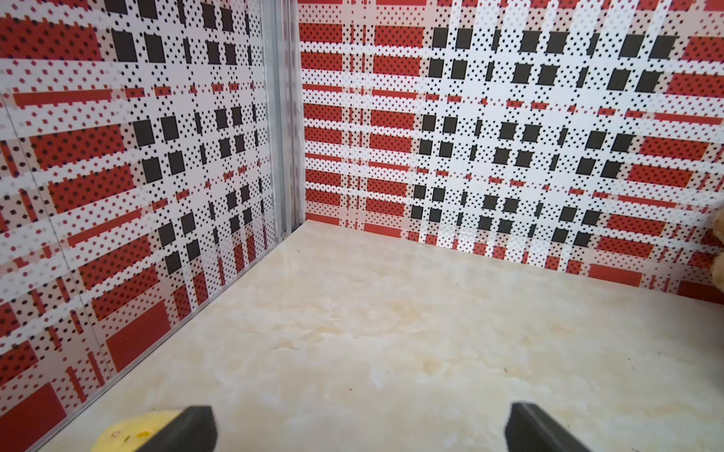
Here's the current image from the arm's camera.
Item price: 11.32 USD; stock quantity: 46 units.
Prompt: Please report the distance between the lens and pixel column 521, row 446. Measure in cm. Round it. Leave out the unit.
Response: 9

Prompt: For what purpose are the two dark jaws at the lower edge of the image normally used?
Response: Gripping and picking up objects

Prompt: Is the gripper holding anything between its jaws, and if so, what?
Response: No, there is nothing held between the gripper's jaws.

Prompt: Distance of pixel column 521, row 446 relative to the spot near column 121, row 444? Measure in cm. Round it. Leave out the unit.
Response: 24

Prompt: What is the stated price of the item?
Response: 11.32 USD

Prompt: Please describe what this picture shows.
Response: The picture shows a largely empty, cream-coloured marbled surface enclosed by red, white and black patterned panels, with dark gripper tips and part of a yellow object at the lower edge and a brown, fuzzy-looking object at the right edge.

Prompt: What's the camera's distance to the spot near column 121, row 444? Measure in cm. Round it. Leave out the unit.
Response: 19

